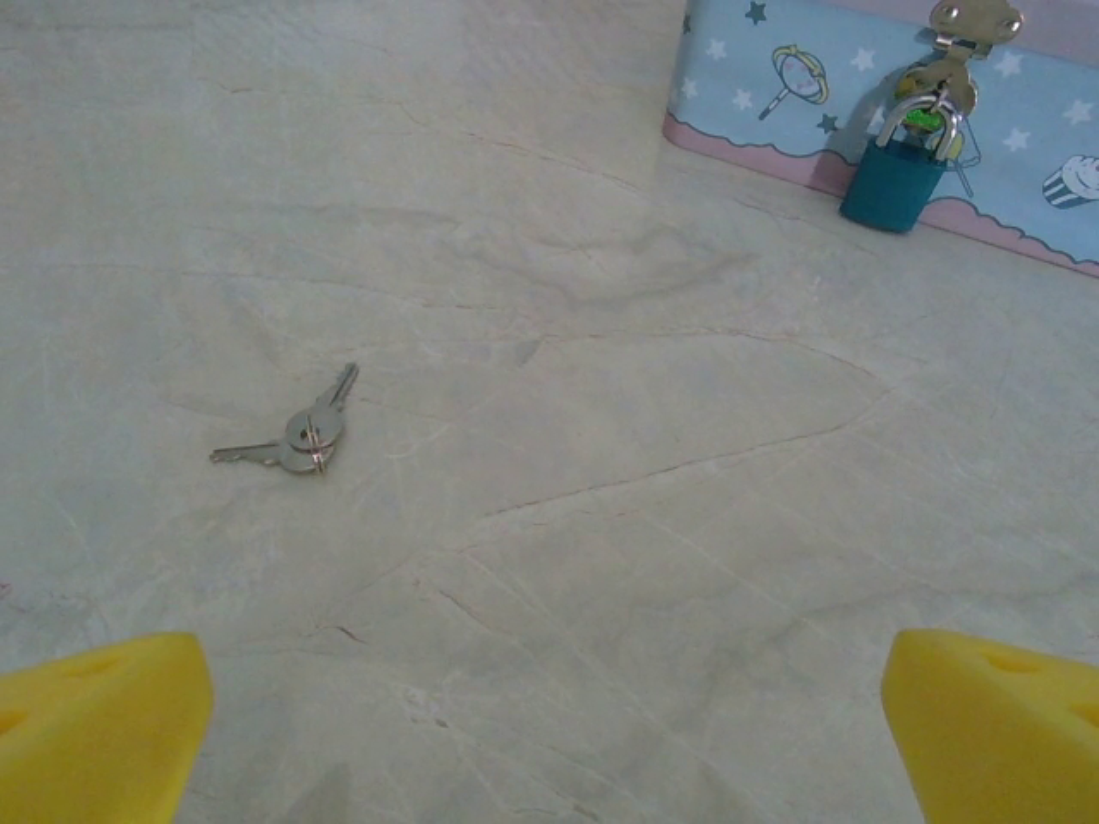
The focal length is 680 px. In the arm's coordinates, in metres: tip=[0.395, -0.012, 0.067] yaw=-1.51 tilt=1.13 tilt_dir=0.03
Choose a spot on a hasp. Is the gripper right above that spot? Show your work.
Hasp: pixel (962, 26)
Spot straight below the gripper: (529, 752)
Gap right in the image ~ 0.116 m
Gap up in the image ~ 0.169 m
Image right, in the arm's axes = (cos(yaw), sin(yaw)) = (cos(-1.51), sin(-1.51)) = (0.061, -0.998)
Image up, in the arm's axes = (-sin(yaw), cos(yaw)) = (0.998, 0.061)
Move = gap right * image right + gap up * image up = 0.116 * (0.061, -0.998) + 0.169 * (0.998, 0.061) = (0.176, -0.105) m
Target = tip + move = (0.395, -0.012) + (0.176, -0.105) = (0.571, -0.117) m
Length of the move = sqrt(0.176**2 + (-0.105)**2) = 0.205 m
Lined up (within 0.02 m)? 0.205 >= 0.02, so no
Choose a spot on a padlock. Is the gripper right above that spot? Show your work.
Padlock: pixel (892, 172)
Spot straight below the gripper: (529, 752)
Gap right in the image ~ 0.114 m
Gap up in the image ~ 0.162 m
Image right, in the arm's axes = (cos(yaw), sin(yaw)) = (cos(-1.51), sin(-1.51)) = (0.061, -0.998)
Image up, in the arm's axes = (-sin(yaw), cos(yaw)) = (0.998, 0.061)
Move = gap right * image right + gap up * image up = 0.114 * (0.061, -0.998) + 0.162 * (0.998, 0.061) = (0.169, -0.104) m
Target = tip + move = (0.395, -0.012) + (0.169, -0.104) = (0.564, -0.116) m
Length of the move = sqrt(0.169**2 + (-0.104)**2) = 0.198 m
Lined up (within 0.02 m)? 0.198 >= 0.02, so no
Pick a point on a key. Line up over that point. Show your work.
Key: pixel (309, 430)
Spot straight below the gripper: (529, 752)
Gap right in the image ~ -0.058 m
Gap up in the image ~ 0.076 m
Image right, in the arm's axes = (cos(yaw), sin(yaw)) = (cos(-1.51), sin(-1.51)) = (0.061, -0.998)
Image up, in the arm's axes = (-sin(yaw), cos(yaw)) = (0.998, 0.061)
Move = gap right * image right + gap up * image up = -0.058 * (0.061, -0.998) + 0.076 * (0.998, 0.061) = (0.072, 0.063) m
Target = tip + move = (0.395, -0.012) + (0.072, 0.063) = (0.467, 0.051) m
Length of the move = sqrt(0.072**2 + 0.063**2) = 0.096 m
Lined up before moving (within 0.02 m)? 0.096 >= 0.02, so no
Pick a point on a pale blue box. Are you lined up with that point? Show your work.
Pale blue box: pixel (773, 86)
Spot straight below the gripper: (529, 752)
Gap right in the image ~ 0.079 m
Gap up in the image ~ 0.193 m
Image right, in the arm's axes = (cos(yaw), sin(yaw)) = (cos(-1.51), sin(-1.51)) = (0.061, -0.998)
Image up, in the arm's axes = (-sin(yaw), cos(yaw)) = (0.998, 0.061)
Move = gap right * image right + gap up * image up = 0.079 * (0.061, -0.998) + 0.193 * (0.998, 0.061) = (0.197, -0.067) m
Target = tip + move = (0.395, -0.012) + (0.197, -0.067) = (0.592, -0.079) m
Length of the move = sqrt(0.197**2 + (-0.067)**2) = 0.208 m
Lined up (within 0.02 m)? 0.208 >= 0.02, so no
